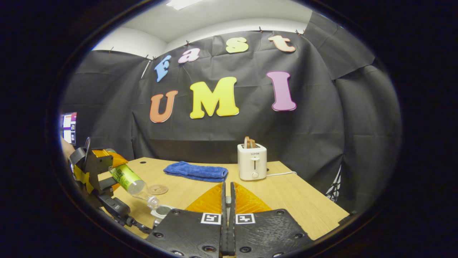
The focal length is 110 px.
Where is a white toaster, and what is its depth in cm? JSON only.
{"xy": [252, 157], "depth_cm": 47.1}
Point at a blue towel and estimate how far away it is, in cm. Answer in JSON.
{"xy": [210, 174], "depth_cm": 50.6}
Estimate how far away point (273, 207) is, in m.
0.257
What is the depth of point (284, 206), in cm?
24.6
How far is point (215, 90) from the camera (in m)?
0.777
